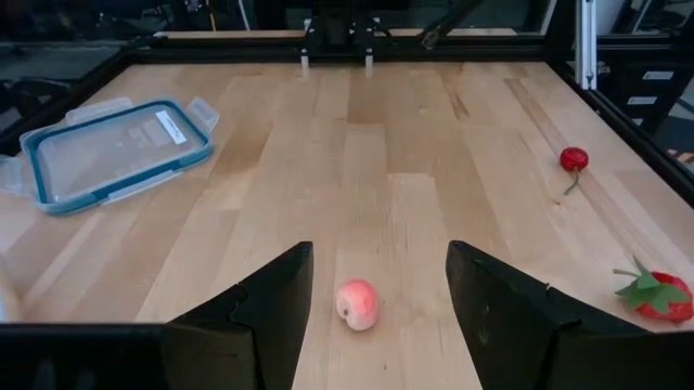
**Do you know how wide the small pink fruit located at x=358, y=294 is (inches)? Reply in plain English.**
I'd say 1.3 inches.

**I want to know how far the small pink fruit located at x=358, y=294 is from the camera. (in inches) Reply in plain English.**
9.1 inches, roughly.

**Quick one: depth of the blue-rimmed lid located at x=100, y=158 (inches)? Reply in plain English.**
Around 15.2 inches.

